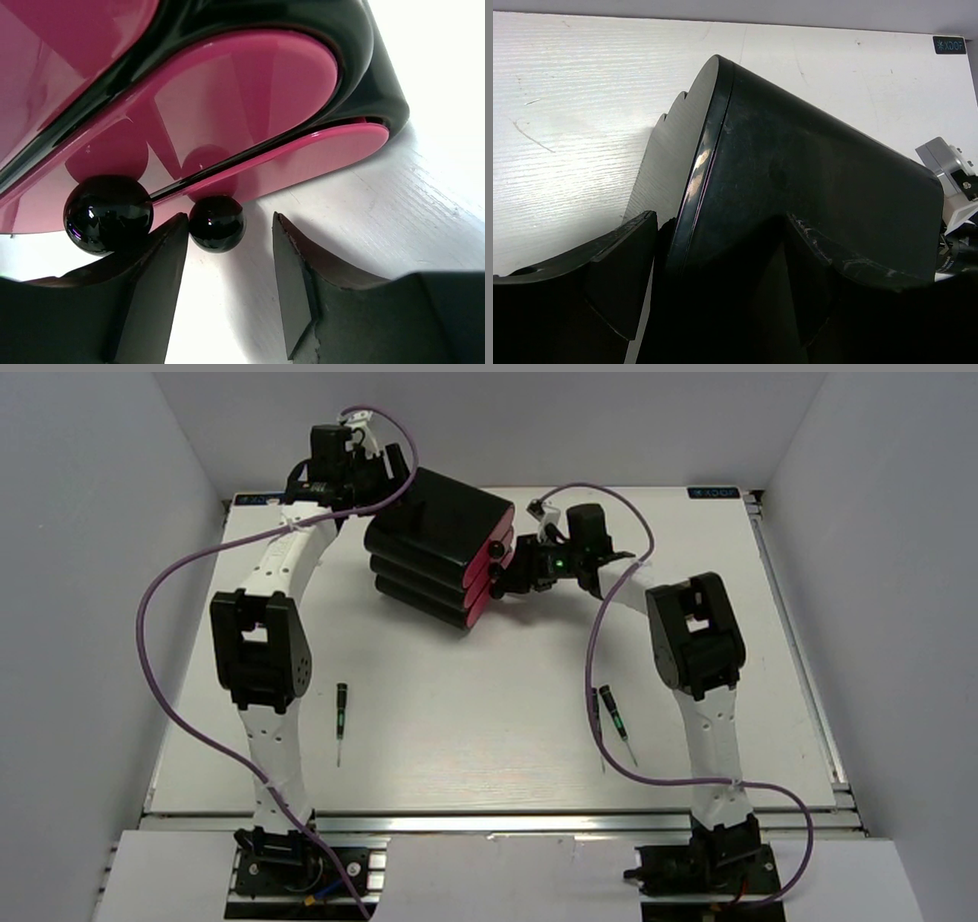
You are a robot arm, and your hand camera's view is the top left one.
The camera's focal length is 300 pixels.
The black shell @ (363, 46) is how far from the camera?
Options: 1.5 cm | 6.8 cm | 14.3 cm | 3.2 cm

6.8 cm

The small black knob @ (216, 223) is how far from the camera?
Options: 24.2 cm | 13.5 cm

13.5 cm

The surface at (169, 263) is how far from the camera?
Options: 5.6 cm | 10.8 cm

10.8 cm

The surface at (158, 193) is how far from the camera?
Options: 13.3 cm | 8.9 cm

13.3 cm

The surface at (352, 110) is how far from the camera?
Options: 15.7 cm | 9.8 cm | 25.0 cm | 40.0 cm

9.8 cm

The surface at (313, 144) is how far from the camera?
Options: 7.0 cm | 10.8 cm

10.8 cm

